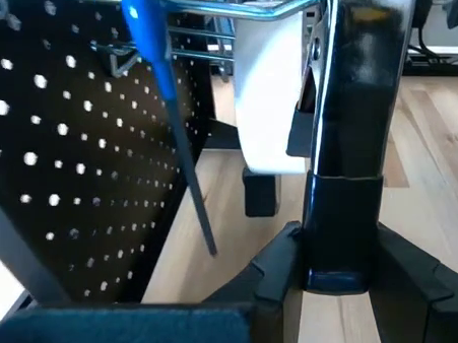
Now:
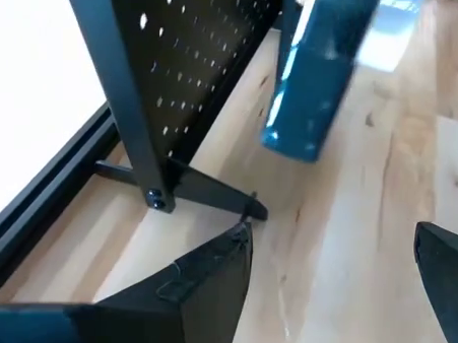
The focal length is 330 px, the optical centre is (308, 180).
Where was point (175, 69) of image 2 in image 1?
[102, 226]
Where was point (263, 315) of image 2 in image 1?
out of view
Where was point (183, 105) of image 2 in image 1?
[120, 253]
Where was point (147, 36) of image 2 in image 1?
[58, 213]
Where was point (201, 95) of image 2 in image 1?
[141, 236]
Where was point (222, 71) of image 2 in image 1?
[160, 205]
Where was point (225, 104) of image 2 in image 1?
[170, 233]
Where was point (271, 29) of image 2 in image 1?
[204, 150]
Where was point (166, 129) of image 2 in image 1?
[104, 284]
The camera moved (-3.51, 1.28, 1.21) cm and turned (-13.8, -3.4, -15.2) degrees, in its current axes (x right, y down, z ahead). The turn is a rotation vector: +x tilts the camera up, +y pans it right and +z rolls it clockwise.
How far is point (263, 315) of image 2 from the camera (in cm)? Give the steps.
In image 1: out of view, so can't triangulate
Depth by eye ≈ 21.2 cm
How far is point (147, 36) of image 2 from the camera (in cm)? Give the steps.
In image 1: (58, 213)
Lens distortion: small
Without the rotation = (58, 213) rotated by (13.8, 3.4, 15.2) degrees = (91, 71)
Parallax in x = 91 - 147 = -56 px
Pixels from centre = 91 - 308 = -217 px
Depth = (focal length · move right - pixels from centre · move ahead) / parallax = (330 · (-3.51) - (-217) · 1.21) / (-56) = (-1158.3 - (-262.57)) / (-56) = -895.73 / (-56) = 16.0 cm
